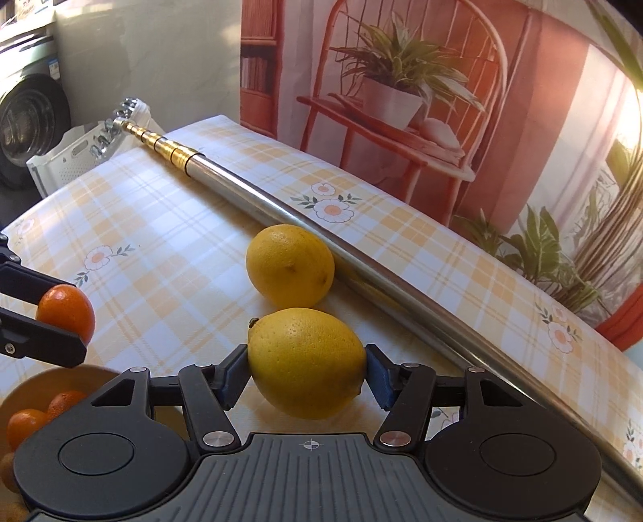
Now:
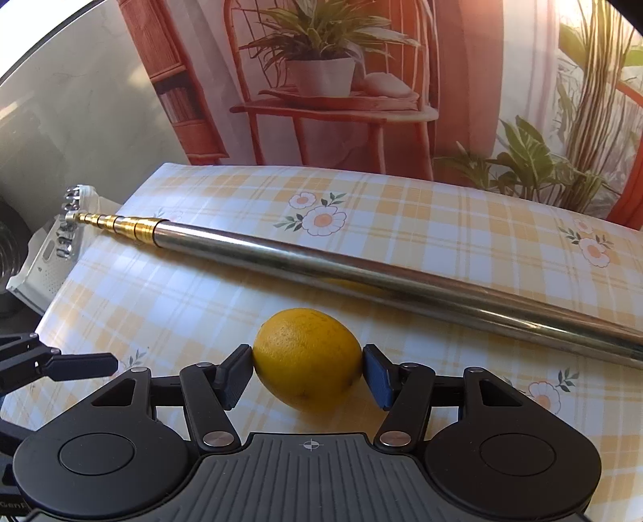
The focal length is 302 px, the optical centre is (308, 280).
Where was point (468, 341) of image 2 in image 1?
[412, 351]
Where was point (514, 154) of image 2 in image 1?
[527, 240]
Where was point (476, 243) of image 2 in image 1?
[453, 281]
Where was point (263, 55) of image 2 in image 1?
[347, 63]
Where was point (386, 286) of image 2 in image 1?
[360, 272]
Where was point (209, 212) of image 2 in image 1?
[241, 166]
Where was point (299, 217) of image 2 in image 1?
[314, 200]
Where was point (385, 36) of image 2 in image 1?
[458, 91]
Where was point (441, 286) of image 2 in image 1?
[407, 290]
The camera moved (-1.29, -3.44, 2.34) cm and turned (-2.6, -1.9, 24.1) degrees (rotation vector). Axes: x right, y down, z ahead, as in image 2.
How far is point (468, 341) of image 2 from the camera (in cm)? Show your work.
In image 1: (412, 351)
Lens distortion: too large to triangulate
Depth: about 17.4 cm
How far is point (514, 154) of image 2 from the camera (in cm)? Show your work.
In image 1: (527, 240)
Lens distortion: too large to triangulate
Depth: about 41.7 cm
